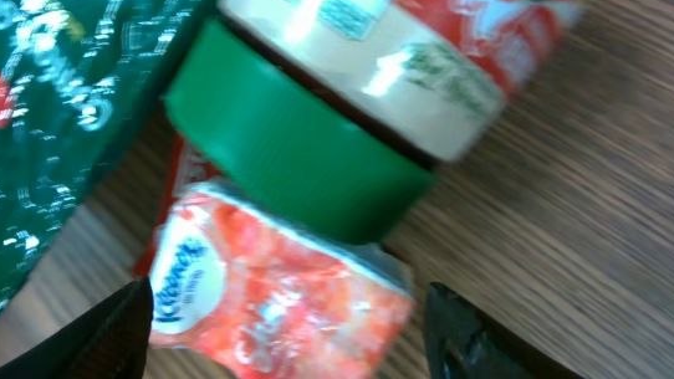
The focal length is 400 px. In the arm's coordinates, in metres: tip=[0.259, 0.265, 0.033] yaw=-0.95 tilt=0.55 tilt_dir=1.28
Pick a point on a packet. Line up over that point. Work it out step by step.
Packet: pixel (286, 302)
Spot straight below the gripper: (311, 278)
Offset right in the picture ≈ -0.008 m
Offset up in the picture ≈ -0.008 m
Picture right, in the arm's axes = (cos(yaw), sin(yaw)) = (cos(-0.95), sin(-0.95)) = (0.582, -0.813)
Picture up, in the arm's axes = (-sin(yaw), cos(yaw)) = (0.813, 0.582)
Move = offset right * picture right + offset up * picture up = -0.008 * (0.582, -0.813) + (-0.008) * (0.813, 0.582) = (-0.011, 0.002) m
Target = tip + move = (0.259, 0.265) + (-0.011, 0.002) = (0.248, 0.267) m
Length of the move = sqrt((-0.011)^2 + 0.002^2) = 0.011 m
Lined up before moving (within 0.02 m)? 0.011 < 0.02, so yes
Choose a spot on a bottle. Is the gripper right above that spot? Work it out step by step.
Bottle: pixel (392, 29)
Spot straight below the gripper: (311, 278)
Offset right in the picture ≈ 0.025 m
Offset up in the picture ≈ 0.056 m
Picture right, in the arm's axes = (cos(yaw), sin(yaw)) = (cos(-0.95), sin(-0.95)) = (0.582, -0.813)
Picture up, in the arm's axes = (-sin(yaw), cos(yaw)) = (0.813, 0.582)
Move = offset right * picture right + offset up * picture up = 0.025 * (0.582, -0.813) + 0.056 * (0.813, 0.582) = (0.060, 0.012) m
Target = tip + move = (0.259, 0.265) + (0.060, 0.012) = (0.319, 0.277) m
Length of the move = sqrt(0.060^2 + 0.012^2) = 0.061 m
Lined up (within 0.02 m)? 0.061 >= 0.02, so no
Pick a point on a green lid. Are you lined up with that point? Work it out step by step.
Green lid: pixel (317, 172)
Spot straight below the gripper: (311, 278)
Offset right in the picture ≈ 0.011 m
Offset up in the picture ≈ 0.031 m
Picture right, in the arm's axes = (cos(yaw), sin(yaw)) = (cos(-0.95), sin(-0.95)) = (0.582, -0.813)
Picture up, in the arm's axes = (-sin(yaw), cos(yaw)) = (0.813, 0.582)
Move = offset right * picture right + offset up * picture up = 0.011 * (0.582, -0.813) + 0.031 * (0.813, 0.582) = (0.032, 0.009) m
Target = tip + move = (0.259, 0.265) + (0.032, 0.009) = (0.291, 0.274) m
Length of the move = sqrt(0.032^2 + 0.009^2) = 0.033 m
Lined up (within 0.02 m)? 0.033 >= 0.02, so no
